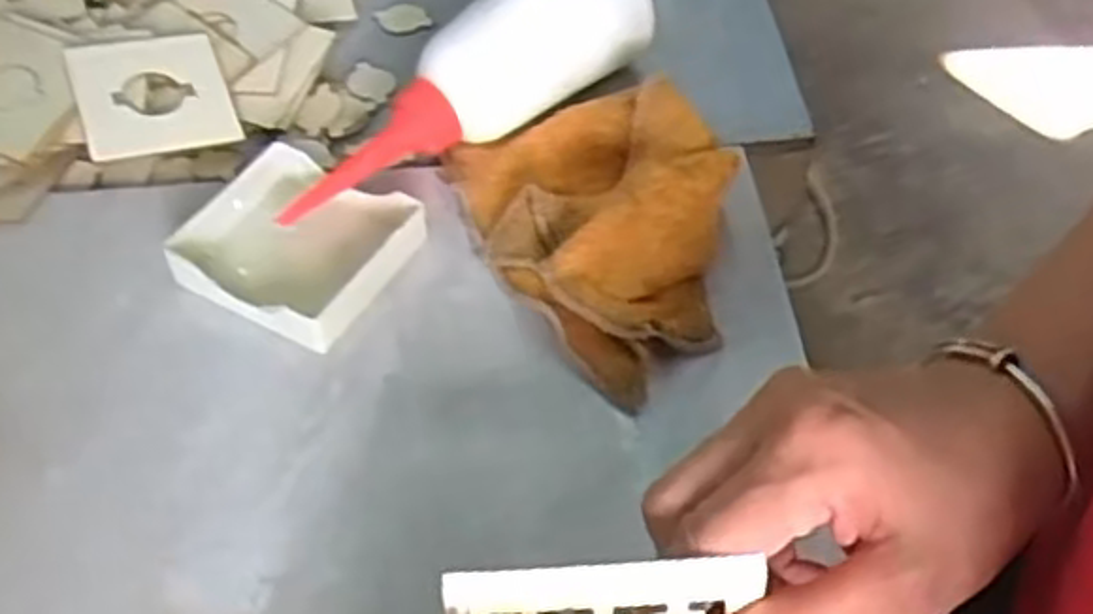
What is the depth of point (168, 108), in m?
0.49
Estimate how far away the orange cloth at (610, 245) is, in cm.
43.6
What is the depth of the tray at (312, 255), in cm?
44.3
